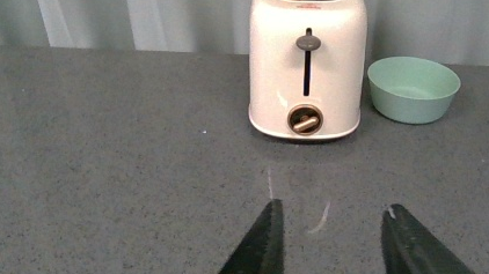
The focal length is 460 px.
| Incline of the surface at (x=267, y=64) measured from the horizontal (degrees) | 89 degrees |
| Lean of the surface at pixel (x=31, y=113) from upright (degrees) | 90 degrees |
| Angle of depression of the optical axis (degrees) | 33 degrees |
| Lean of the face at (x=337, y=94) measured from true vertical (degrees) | 2 degrees |
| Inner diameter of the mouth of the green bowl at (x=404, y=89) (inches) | 5 inches |
